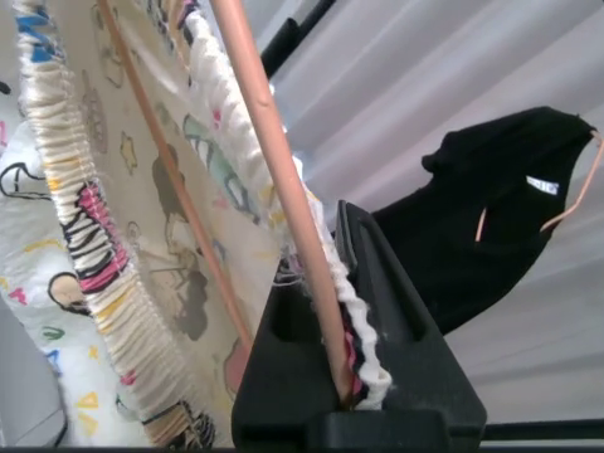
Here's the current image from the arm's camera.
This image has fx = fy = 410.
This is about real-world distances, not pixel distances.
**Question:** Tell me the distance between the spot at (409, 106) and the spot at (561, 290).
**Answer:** 0.65 metres

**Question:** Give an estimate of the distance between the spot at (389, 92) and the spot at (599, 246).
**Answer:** 0.70 metres

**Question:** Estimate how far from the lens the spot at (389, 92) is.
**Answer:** 1.27 metres

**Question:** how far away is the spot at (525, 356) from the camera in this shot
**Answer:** 1.08 metres

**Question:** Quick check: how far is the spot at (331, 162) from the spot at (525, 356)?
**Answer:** 0.86 metres

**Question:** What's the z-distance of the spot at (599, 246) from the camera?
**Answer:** 0.92 metres

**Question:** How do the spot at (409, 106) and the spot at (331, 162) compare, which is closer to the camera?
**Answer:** The spot at (409, 106)

